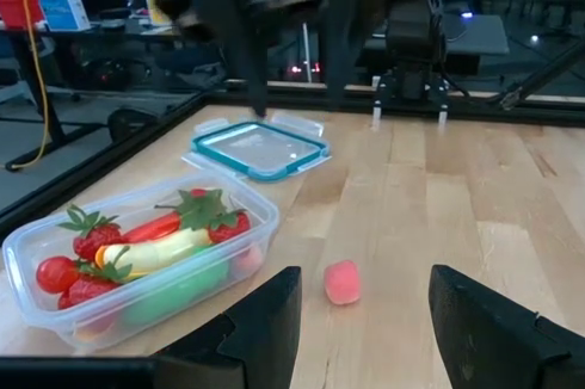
Suppose someone pokes the tupperware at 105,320 so it slides left in the picture; does it go away from the centre or toward the centre of the frame?
Answer: away from the centre
After img = np.flipud(img), which side of the tupperware is the pink ball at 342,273 on, left or right?
Answer: right
Which direction, left or right, should a viewer glance to move from the pink ball over to the small red fruit at 57,275 in this picture?
Answer: left
If you removed whichever of the small red fruit at 57,275 or the strawberry at 231,224 is further right in the image, which would remain?
Answer: the small red fruit
